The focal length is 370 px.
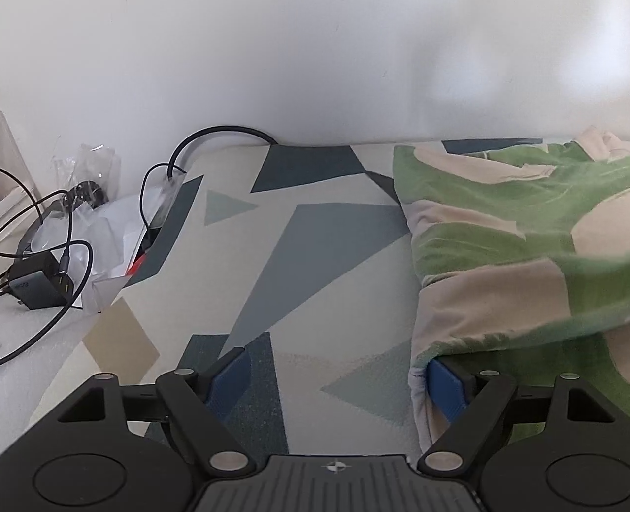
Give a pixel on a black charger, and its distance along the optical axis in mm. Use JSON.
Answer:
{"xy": [38, 282], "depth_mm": 279}

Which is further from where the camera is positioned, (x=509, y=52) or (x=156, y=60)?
(x=156, y=60)

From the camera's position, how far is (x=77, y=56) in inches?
13.33

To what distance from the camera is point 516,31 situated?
0.270m

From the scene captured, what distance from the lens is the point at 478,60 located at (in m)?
0.299

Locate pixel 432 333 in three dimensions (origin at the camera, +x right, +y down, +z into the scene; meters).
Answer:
(0.047, 0.031, 0.141)

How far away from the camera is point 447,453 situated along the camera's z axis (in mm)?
60

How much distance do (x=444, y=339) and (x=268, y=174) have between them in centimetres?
26.4

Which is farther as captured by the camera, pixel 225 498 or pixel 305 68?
pixel 305 68

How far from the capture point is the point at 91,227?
34.9 cm

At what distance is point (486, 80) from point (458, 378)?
324mm

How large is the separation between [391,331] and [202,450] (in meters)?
0.134

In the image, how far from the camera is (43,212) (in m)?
0.448

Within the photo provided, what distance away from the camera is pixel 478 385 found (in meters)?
0.096

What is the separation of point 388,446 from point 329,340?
0.068 metres

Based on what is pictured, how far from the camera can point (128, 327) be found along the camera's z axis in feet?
0.769

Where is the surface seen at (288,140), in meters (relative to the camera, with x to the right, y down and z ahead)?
(-0.029, -0.126, 0.389)

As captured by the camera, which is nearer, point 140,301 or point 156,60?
point 140,301

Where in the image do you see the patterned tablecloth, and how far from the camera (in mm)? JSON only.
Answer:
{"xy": [284, 248], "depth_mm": 263}
